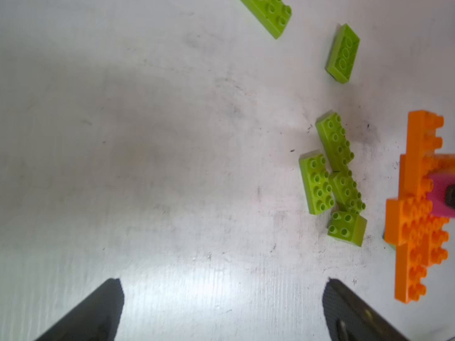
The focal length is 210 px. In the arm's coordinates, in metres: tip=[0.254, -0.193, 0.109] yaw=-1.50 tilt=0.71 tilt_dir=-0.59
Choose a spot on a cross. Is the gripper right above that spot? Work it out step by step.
Cross: pixel (412, 218)
Spot straight below the gripper: (172, 242)
Offset right in the image ≈ 0.164 m
Offset up in the image ≈ 0.020 m
Image right, in the arm's axes = (cos(yaw), sin(yaw)) = (cos(-1.50), sin(-1.50)) = (0.071, -0.997)
Image up, in the arm's axes = (-sin(yaw), cos(yaw)) = (0.997, 0.071)
Move = offset right × image right + offset up × image up = 0.164 × (0.071, -0.997) + 0.020 × (0.997, 0.071) = (0.032, -0.162) m
New position = tip + move = (0.254, -0.193) + (0.032, -0.162) = (0.286, -0.355) m
Length of the move = √(0.032² + (-0.162)²) = 0.165 m
Lined up (within 0.02 m)? 0.165 ≥ 0.02, so no
